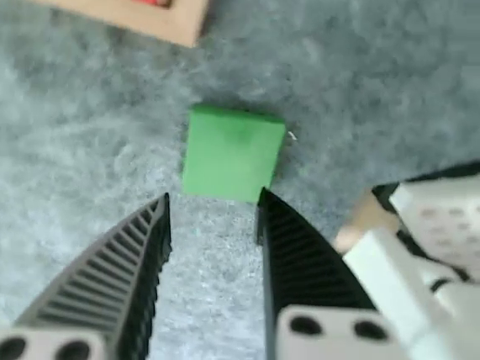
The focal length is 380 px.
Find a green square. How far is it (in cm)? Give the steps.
Location: (233, 152)
Endpoints: (188, 148), (276, 161)
Apparent size = √((276 − 188)² + (161 − 148)²) = 89 px
True size ≈ 3.5 cm
Depth = focal length × true size ÷ apparent size = 380 × 3.5 ÷ 89 = 14.9 cm
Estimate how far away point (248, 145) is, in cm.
14.8
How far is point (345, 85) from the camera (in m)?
0.145
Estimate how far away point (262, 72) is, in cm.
14.3
